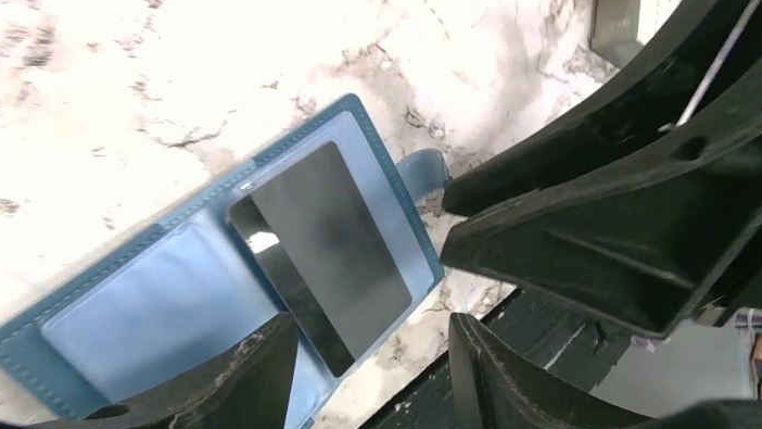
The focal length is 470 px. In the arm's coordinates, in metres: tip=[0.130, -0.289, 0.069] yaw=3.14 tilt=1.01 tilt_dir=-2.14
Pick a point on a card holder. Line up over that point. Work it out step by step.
Card holder: at (180, 291)
Where the gripper would land: (299, 305)
Gap right in the picture ≈ -0.044 m
Gap up in the picture ≈ 0.009 m
Picture right, in the arm's axes = (cos(yaw), sin(yaw)) = (cos(3.14), sin(3.14)) = (-1.000, 0.002)
Picture up, in the arm's axes = (-sin(yaw), cos(yaw)) = (-0.002, -1.000)
Move = gap right * picture right + gap up * picture up = -0.044 * (-1.000, 0.002) + 0.009 * (-0.002, -1.000) = (0.044, -0.009) m
New position = tip + move = (0.130, -0.289) + (0.044, -0.009) = (0.174, -0.298) m
Distance to move = sqrt(0.044^2 + (-0.009)^2) = 0.045 m
Lined up before moving (within 0.02 m)? 0.045 >= 0.02, so no
